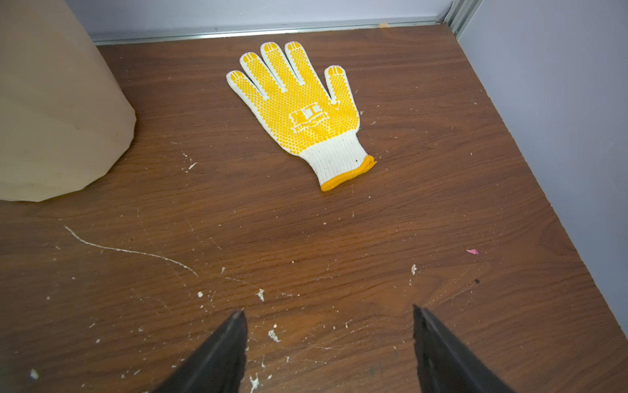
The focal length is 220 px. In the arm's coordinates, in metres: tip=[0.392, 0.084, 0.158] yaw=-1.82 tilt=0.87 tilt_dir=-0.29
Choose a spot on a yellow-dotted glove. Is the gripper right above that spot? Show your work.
Yellow-dotted glove: pixel (308, 119)
Spot straight below the gripper: (316, 309)
Gap right in the picture ≈ -0.016 m
Gap up in the picture ≈ 0.210 m
Picture right, in the arm's axes = (cos(yaw), sin(yaw)) = (cos(-1.82), sin(-1.82)) = (-0.247, -0.969)
Picture up, in the arm's axes = (-sin(yaw), cos(yaw)) = (0.969, -0.247)
Move = gap right · picture right + gap up · picture up = -0.016 · (-0.247, -0.969) + 0.210 · (0.969, -0.247) = (0.207, -0.036) m
Target = tip + move = (0.392, 0.084) + (0.207, -0.036) = (0.599, 0.048) m
Length of the move = √(0.207² + (-0.036)²) = 0.210 m
Lined up (within 0.02 m)? 0.210 ≥ 0.02, so no
